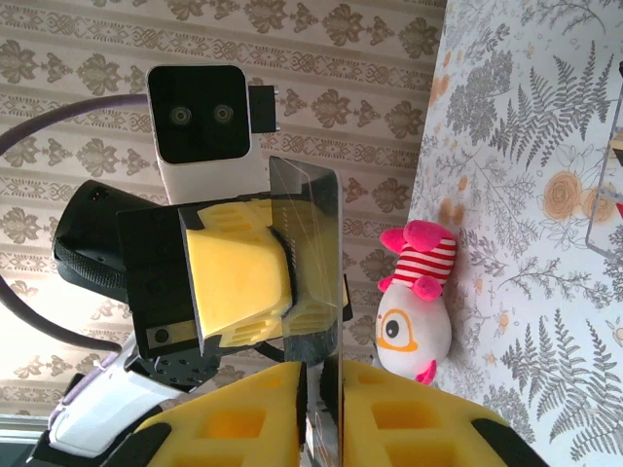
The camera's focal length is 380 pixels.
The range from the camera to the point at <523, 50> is 381 millimeters.
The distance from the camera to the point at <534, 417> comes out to 309 millimeters.
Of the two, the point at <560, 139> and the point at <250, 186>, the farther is the point at <560, 139>.
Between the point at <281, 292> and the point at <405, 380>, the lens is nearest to the point at <405, 380>.
